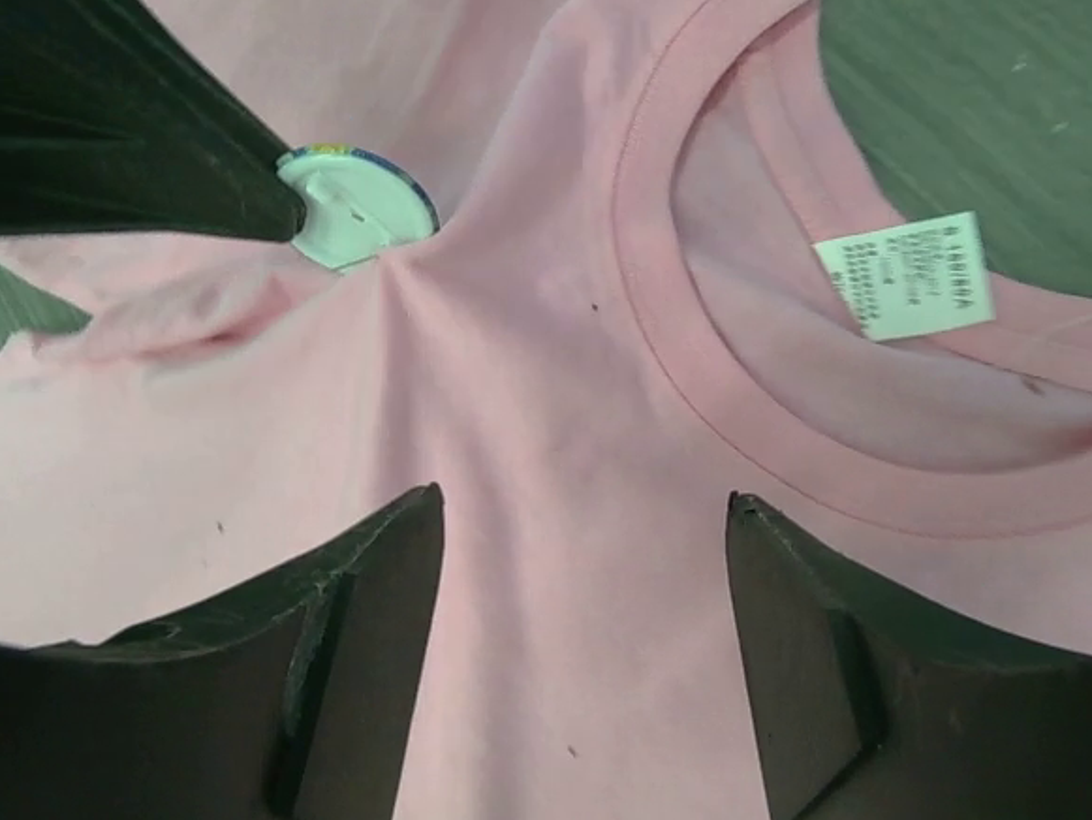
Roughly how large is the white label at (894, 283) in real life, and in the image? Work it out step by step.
Physical size: about 3.6 cm
Edges: (842, 295), (983, 265)
Size in the image = sqrt((983 - 842)^2 + (295 - 265)^2) = 144 px
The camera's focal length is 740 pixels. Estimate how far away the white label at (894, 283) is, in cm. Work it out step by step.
Distance = focal length * physical size / size in the image = 740 * 3.6 / 144 = 18.5 cm
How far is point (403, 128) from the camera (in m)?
0.25
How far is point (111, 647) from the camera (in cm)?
6.8
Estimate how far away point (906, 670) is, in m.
0.06
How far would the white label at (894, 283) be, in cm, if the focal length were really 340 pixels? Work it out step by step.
Distance = focal length * physical size / size in the image = 340 * 3.6 / 144 = 8.5 cm
